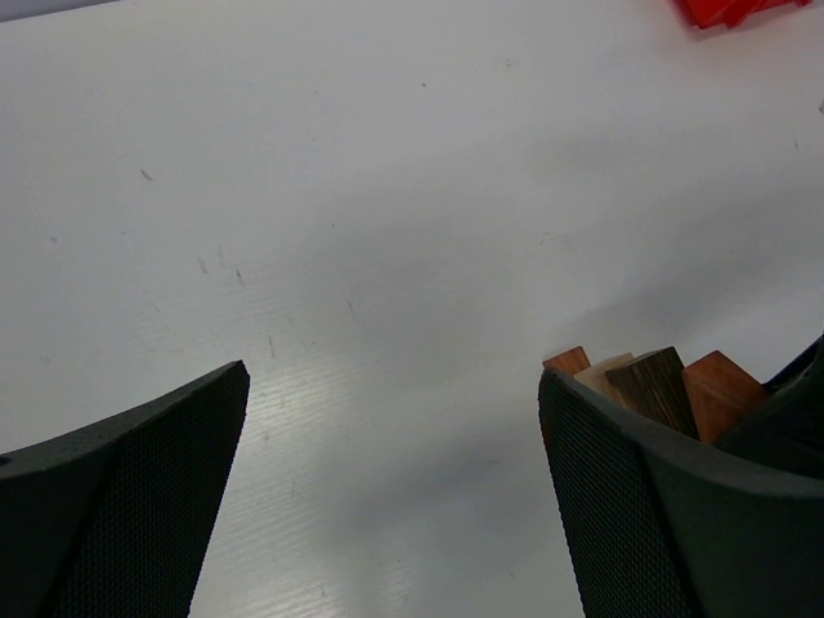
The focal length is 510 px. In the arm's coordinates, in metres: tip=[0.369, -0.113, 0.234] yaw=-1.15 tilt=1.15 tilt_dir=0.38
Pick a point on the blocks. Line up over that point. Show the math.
Blocks: at (649, 386)
Going straight down, the gripper lands at: (372, 418)
Offset right in the picture ~ 0.145 m
Offset up in the picture ~ 0.012 m
Picture right, in the arm's axes = (cos(yaw), sin(yaw)) = (cos(-1.15), sin(-1.15)) = (0.408, -0.913)
Picture up, in the arm's axes = (-sin(yaw), cos(yaw)) = (0.913, 0.408)
Move = offset right * picture right + offset up * picture up = 0.145 * (0.408, -0.913) + 0.012 * (0.913, 0.408) = (0.070, -0.127) m
Target = tip + move = (0.369, -0.113) + (0.070, -0.127) = (0.439, -0.240) m
Distance to move = sqrt(0.070**2 + (-0.127)**2) = 0.145 m
Lined up before the move (within 0.02 m)? 0.145 >= 0.02, so no
